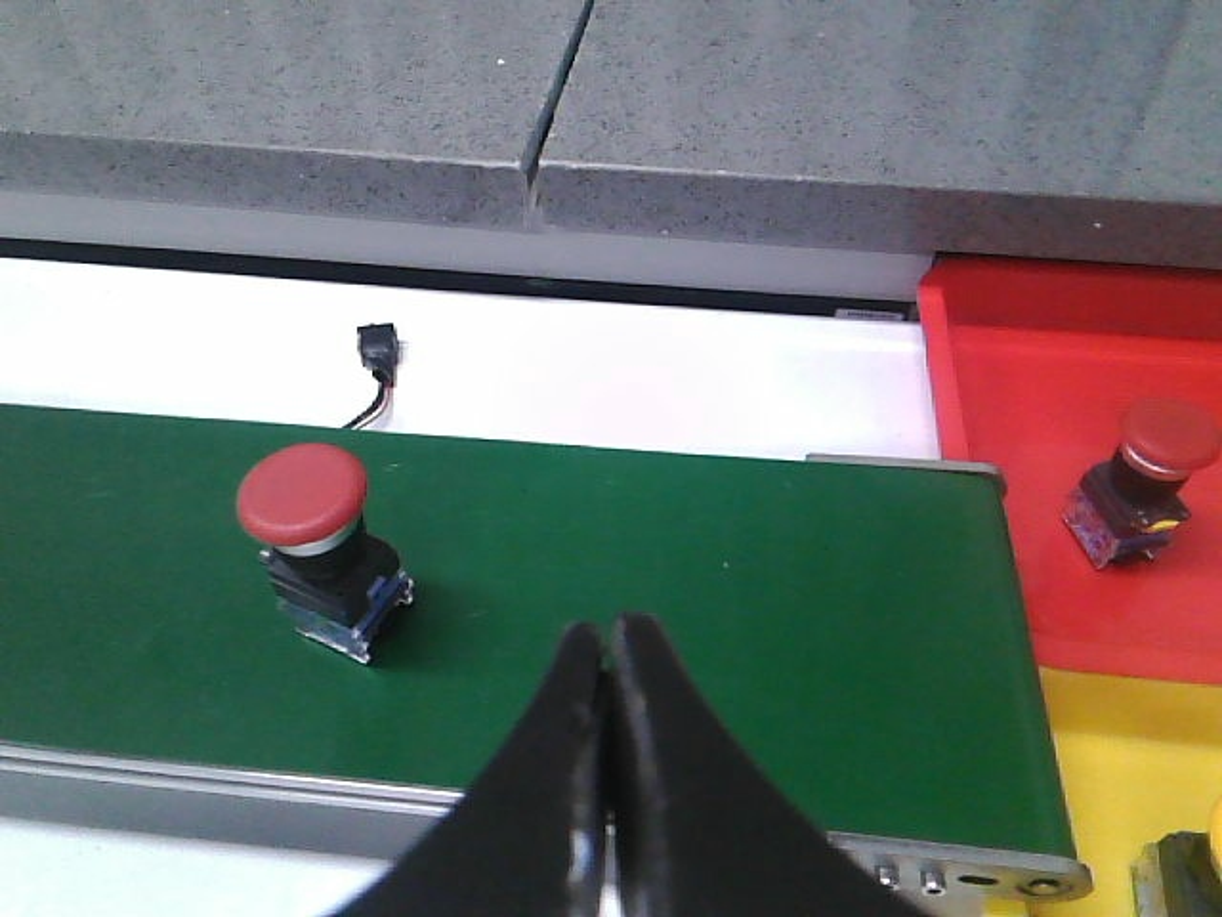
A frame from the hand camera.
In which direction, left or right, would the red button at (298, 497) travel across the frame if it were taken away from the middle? left
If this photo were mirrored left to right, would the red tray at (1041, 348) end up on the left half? yes
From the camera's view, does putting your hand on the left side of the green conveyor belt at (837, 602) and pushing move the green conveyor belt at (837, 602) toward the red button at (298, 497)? no
